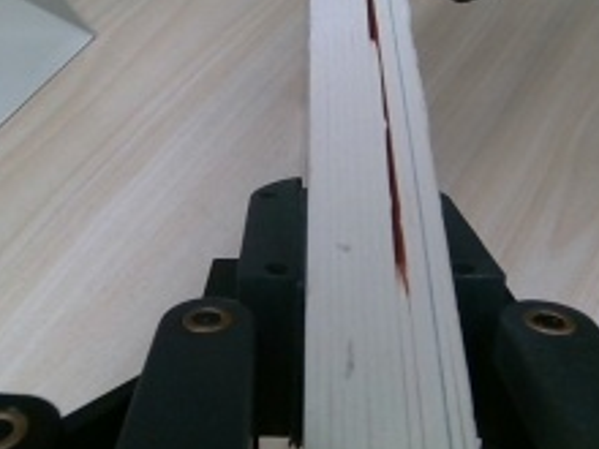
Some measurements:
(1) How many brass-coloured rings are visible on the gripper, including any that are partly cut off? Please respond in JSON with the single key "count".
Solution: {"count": 3}
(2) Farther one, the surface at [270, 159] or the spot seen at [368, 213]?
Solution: the surface at [270, 159]
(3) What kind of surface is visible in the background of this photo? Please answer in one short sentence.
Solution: The background is a pale surface with a wood-grain pattern.
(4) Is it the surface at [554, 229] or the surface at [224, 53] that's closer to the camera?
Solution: the surface at [554, 229]
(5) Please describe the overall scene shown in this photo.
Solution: A black gripper with brass-coloured rings at its joints is positioned around a long, white object with fine lines running along its length and a dark reddish gap in it. Behind it is a light surface with a wood-grain pattern, and the corner of a flat, greyish object is visible at the upper left.
